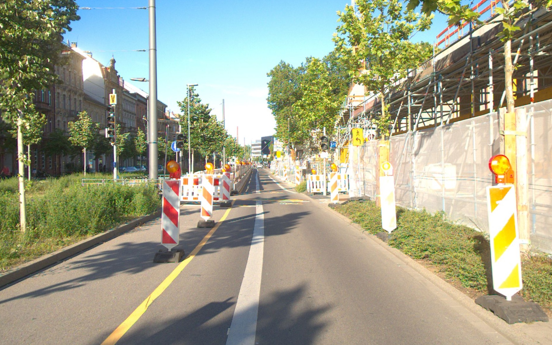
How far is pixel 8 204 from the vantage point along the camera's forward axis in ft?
39.2

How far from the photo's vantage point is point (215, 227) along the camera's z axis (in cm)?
1272

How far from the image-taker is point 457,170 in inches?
486

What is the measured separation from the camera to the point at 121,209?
14409 mm

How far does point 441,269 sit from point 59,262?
584 centimetres

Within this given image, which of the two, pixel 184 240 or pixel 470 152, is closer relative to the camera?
pixel 470 152

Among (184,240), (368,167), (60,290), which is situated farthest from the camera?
(368,167)

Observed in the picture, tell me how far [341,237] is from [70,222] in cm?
563

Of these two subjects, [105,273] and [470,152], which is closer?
[105,273]

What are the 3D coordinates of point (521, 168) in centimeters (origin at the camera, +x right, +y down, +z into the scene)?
(350, -5, 715)

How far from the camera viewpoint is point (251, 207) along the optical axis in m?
18.7

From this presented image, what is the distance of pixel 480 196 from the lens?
934cm

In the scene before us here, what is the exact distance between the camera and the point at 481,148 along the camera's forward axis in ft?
30.4

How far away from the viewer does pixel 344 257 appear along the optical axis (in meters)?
8.60

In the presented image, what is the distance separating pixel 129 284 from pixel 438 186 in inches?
312

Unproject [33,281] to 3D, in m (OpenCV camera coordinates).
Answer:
(-3.19, 1.37, 6.79)

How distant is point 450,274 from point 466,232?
224 cm

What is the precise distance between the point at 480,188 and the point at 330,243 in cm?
302

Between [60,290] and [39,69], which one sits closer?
[60,290]

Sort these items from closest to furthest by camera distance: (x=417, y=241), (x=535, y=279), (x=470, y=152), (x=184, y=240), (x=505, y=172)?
(x=535, y=279), (x=505, y=172), (x=417, y=241), (x=470, y=152), (x=184, y=240)

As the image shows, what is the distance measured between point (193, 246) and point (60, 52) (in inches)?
188

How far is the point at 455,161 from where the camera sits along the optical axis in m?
10.5

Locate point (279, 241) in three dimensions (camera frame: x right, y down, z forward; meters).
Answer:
(0.08, 1.36, 10.52)
